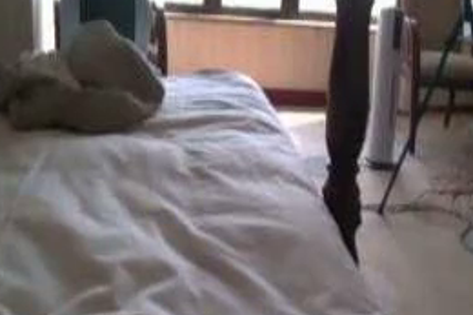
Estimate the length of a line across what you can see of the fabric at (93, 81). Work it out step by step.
Physical size ≈ 28.9 cm
Edge pixels: (10, 122), (143, 58)
Size in the image = sqrt((143 - 10)^2 + (122 - 58)^2) = 148 px
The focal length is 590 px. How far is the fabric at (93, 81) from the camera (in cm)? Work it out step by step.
Distance = focal length * physical size / size in the image = 590 * 28.9 / 148 = 115.2 cm
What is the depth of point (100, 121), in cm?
112.5
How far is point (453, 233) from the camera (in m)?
2.577
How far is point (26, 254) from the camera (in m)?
0.654
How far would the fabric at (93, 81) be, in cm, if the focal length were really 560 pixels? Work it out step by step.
Distance = focal length * physical size / size in the image = 560 * 28.9 / 148 = 109.4 cm
